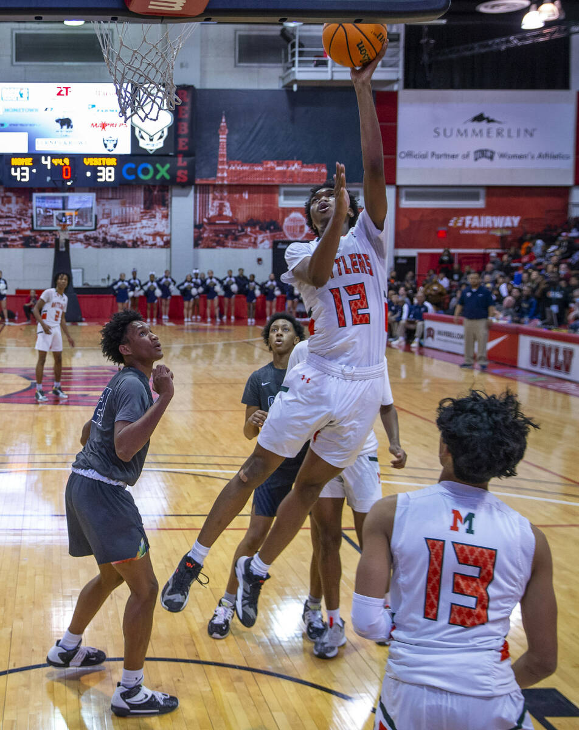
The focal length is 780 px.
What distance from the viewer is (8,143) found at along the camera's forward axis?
26328mm

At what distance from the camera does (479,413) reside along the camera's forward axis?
86.4 inches

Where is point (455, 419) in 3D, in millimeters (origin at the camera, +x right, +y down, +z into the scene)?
(465, 152, 2188)

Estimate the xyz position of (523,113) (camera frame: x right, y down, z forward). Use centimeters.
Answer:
(841, -904, 2812)

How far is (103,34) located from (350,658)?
13.6ft

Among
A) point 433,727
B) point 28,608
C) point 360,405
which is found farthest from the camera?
point 28,608

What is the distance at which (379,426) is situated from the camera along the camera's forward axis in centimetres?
1027

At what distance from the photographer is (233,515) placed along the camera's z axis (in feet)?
12.1

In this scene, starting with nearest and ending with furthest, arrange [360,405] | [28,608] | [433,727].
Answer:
1. [433,727]
2. [360,405]
3. [28,608]

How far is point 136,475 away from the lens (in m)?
3.60

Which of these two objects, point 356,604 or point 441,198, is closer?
point 356,604

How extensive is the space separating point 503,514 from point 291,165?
89.6 feet

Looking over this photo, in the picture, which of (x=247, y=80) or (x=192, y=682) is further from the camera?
(x=247, y=80)

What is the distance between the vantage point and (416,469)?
8055 millimetres

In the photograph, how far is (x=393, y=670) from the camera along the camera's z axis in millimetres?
2145

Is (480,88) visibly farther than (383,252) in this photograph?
Yes

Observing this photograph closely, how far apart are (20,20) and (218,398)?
8990 mm

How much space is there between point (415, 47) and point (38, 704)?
28238 millimetres

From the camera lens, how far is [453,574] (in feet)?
6.86

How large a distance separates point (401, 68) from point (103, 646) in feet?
89.2

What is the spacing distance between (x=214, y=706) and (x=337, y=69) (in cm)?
2636

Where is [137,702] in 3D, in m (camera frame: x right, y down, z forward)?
(-0.68, 1.51, 3.51)

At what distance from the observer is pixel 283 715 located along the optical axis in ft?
11.7
